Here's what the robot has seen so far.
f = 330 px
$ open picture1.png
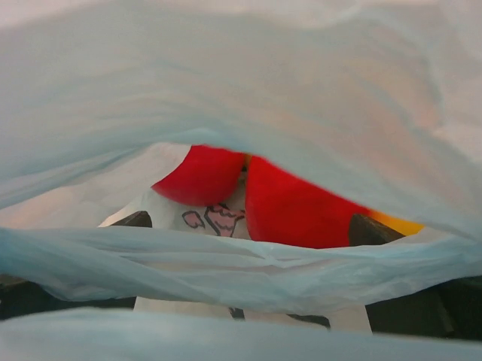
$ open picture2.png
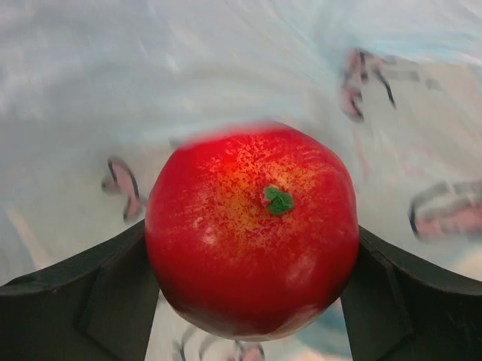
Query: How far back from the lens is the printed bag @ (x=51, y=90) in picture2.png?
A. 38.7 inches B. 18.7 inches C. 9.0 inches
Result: C
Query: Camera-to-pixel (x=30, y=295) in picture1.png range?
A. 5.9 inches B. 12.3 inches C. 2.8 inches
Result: C
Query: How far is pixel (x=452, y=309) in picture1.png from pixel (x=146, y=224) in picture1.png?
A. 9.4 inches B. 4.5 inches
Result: B
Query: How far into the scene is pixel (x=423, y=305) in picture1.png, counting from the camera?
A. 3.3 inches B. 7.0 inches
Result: A
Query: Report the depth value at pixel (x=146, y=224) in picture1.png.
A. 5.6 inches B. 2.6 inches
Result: A
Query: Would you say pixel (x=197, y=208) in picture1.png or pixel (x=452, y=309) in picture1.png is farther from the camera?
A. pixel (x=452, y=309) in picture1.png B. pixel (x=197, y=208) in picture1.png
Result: B
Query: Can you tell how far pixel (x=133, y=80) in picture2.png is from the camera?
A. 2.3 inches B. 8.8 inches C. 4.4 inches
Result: B
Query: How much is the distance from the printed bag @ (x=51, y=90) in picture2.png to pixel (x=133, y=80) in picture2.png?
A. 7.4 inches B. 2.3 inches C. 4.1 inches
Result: B
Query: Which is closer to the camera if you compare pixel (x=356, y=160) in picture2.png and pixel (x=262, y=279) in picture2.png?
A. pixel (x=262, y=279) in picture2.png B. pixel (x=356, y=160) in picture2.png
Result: A
